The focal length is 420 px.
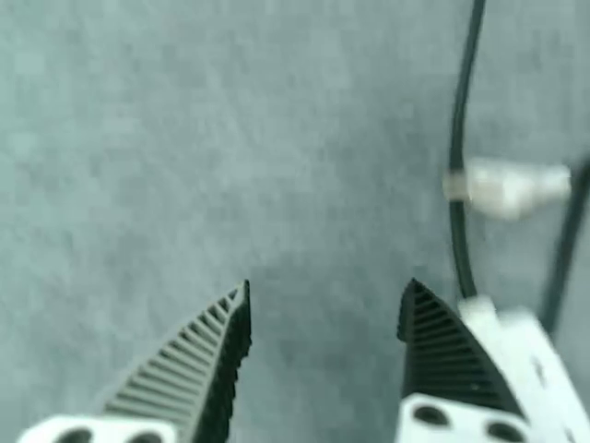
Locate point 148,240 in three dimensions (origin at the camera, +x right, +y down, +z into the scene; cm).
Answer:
(-5.3, 0.7, 15.2)

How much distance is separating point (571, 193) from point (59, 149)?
0.205 meters

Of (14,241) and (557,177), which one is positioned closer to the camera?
(14,241)

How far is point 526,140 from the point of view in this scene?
0.179m

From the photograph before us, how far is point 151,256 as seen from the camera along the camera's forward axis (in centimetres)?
15.1

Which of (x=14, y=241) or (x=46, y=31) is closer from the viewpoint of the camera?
(x=14, y=241)

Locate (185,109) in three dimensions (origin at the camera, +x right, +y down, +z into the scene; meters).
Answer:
(-0.043, -0.045, 0.167)

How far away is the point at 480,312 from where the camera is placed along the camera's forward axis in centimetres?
14.7

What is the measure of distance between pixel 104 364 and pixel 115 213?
52mm

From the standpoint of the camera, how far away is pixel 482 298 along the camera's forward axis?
0.159 meters

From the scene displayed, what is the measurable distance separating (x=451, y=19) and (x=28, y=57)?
0.182m

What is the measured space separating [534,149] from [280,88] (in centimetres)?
11.1

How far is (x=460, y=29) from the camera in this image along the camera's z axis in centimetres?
19.1

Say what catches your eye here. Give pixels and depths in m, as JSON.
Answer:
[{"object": "carpet", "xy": [138, 166], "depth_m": 0.159}]

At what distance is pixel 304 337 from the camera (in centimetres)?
14.9

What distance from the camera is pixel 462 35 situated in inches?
7.47

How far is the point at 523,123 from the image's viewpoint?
0.181 meters
